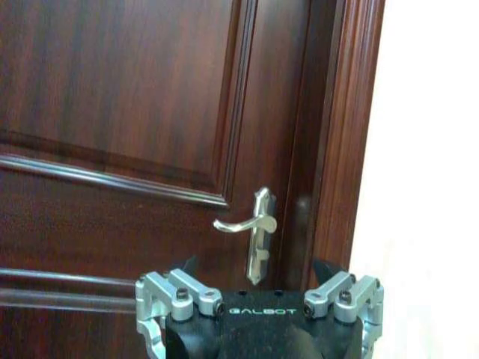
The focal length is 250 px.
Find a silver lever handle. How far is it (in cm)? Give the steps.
Pixel: (265, 222)
Edge pixels: (213, 224), (276, 224)
Size in pixels = 276 - 213 = 63 px
Actual size ≈ 12.4 cm
Depth = focal length * actual size / size in pixels = 250 * 12.4 / 63 = 49.2 cm
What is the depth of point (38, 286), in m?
0.41
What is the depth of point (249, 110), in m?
0.49
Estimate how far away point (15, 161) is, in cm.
39.7
